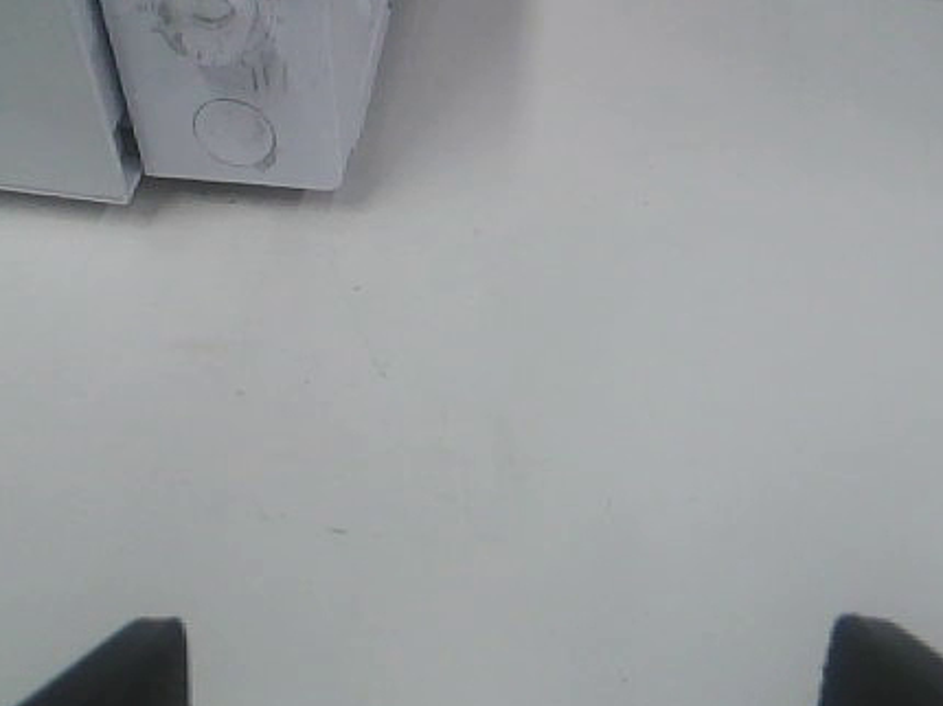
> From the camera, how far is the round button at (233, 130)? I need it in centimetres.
~49.3 centimetres.
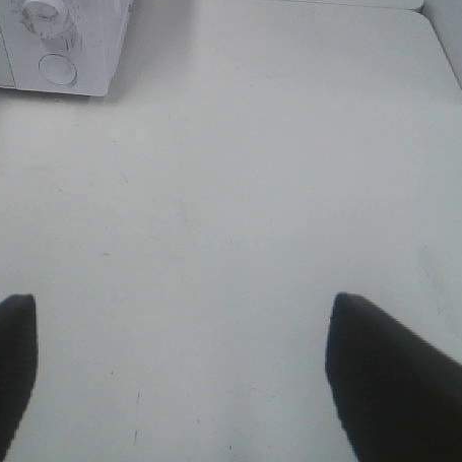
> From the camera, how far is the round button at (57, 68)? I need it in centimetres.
~49.3 centimetres.
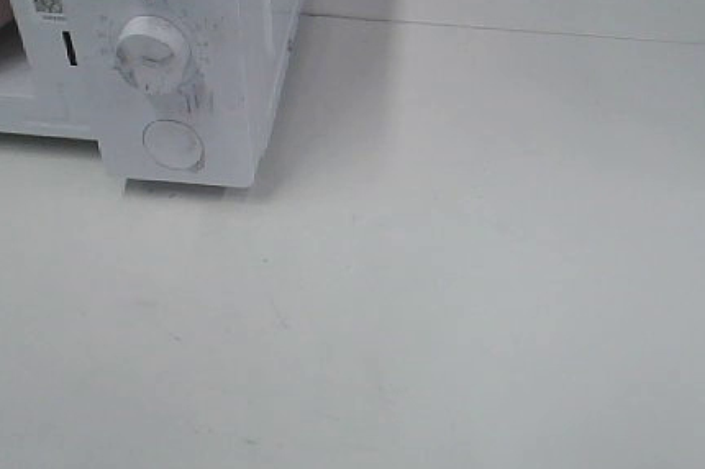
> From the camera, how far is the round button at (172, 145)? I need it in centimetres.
~49.4 centimetres.
